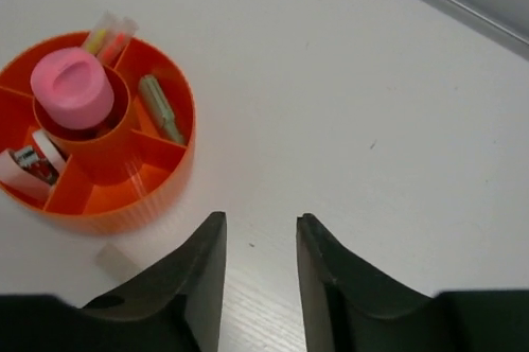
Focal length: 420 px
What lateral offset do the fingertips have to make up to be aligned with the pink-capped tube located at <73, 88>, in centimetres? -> 11.0 to the left
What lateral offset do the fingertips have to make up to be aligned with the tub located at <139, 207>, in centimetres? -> 8.6 to the left
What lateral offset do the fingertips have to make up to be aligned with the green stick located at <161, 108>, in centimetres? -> 8.5 to the left
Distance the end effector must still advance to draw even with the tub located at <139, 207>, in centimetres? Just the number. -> 8.4
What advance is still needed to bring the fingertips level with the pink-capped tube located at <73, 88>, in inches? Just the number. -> 4.3
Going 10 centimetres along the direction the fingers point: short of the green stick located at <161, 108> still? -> Yes.
